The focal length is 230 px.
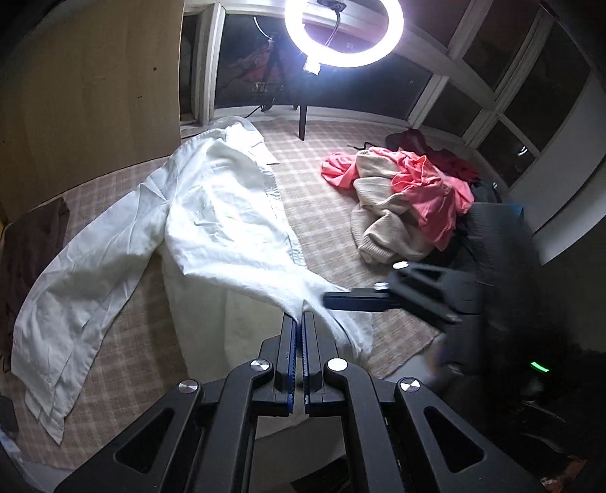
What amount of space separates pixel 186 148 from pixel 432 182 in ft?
1.59

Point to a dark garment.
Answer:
(27, 242)

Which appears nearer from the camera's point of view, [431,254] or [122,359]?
[122,359]

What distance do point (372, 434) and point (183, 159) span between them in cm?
47.0

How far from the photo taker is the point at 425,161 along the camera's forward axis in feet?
1.23

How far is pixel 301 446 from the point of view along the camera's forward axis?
0.705 ft

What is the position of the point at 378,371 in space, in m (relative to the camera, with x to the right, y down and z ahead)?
(0.112, 0.169, 0.294)

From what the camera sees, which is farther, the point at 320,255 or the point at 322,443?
the point at 320,255

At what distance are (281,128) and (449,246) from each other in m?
0.51

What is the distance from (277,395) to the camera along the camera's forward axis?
0.07m

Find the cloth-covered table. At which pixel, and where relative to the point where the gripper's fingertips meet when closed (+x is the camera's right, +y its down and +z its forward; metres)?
(322, 204), offset (0.041, -0.130, 0.309)

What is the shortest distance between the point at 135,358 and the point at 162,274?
12.5 centimetres

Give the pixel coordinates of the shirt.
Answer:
(212,212)

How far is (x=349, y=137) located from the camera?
63.3 centimetres

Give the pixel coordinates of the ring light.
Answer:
(342, 34)

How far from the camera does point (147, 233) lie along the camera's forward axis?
27.5 cm

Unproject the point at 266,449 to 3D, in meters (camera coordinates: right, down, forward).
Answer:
(-0.042, 0.235, 0.205)

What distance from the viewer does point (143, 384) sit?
0.675ft

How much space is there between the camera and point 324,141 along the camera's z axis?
57.9 cm

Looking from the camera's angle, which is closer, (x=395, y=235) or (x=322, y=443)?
(x=322, y=443)

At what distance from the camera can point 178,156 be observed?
381 millimetres
